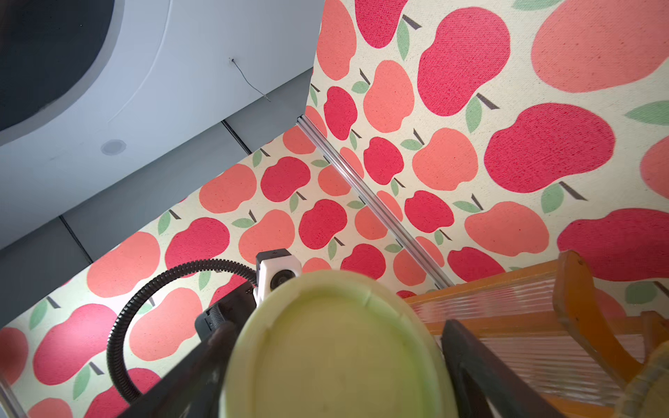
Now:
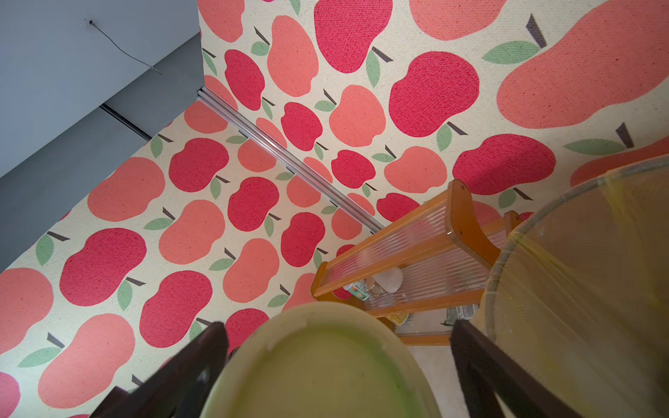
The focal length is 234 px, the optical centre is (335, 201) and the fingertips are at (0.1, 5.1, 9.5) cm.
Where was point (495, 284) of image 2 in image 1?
[635, 407]
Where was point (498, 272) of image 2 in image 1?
[641, 391]
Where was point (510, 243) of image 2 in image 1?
[664, 357]
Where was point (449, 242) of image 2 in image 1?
[550, 327]
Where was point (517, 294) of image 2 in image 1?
out of view
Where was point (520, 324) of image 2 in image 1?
out of view
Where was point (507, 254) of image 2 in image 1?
[659, 371]
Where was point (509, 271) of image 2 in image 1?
[661, 396]
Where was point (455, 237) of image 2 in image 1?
[568, 322]
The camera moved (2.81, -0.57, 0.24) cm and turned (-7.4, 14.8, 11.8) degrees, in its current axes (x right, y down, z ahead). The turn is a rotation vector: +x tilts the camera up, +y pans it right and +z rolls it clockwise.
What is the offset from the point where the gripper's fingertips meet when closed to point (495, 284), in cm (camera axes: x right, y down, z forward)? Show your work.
Match in image 1: (635, 407)
Lens distortion: small
Corrected for the turn = (635, 407) rotated by (7.4, -14.8, -11.8) degrees = (520, 280)
Parallax in x = 520 - 495 = 25 px
Pixels from centre = 520 - 335 = 185 px
Depth = (focal length * move right - pixels from centre * move ahead) / parallax = (234 * 2.81 - 185 * 0.24) / 25 = (657.54 - 44.4) / 25 = 613.14 / 25 = 24.5 cm
Right of the camera: about 16.7 cm
Down from the camera: about 8.1 cm
Offset = (right, down, depth) - fingertips = (16.7, 8.1, 24.5) - (0.1, 5.1, 9.5) = (16.6, 3.0, 15.0) cm
Between the fingers? no
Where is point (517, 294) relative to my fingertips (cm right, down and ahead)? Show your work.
Match in image 1: out of view, so can't triangulate
Depth by eye: about 25.0 cm
Right of the camera: about 19.4 cm
Down from the camera: about 9.3 cm
Offset = (right, down, depth) - fingertips = (19.4, 9.3, 25.0) - (0.1, 5.1, 9.5) = (19.3, 4.2, 15.5) cm
Between the fingers? no
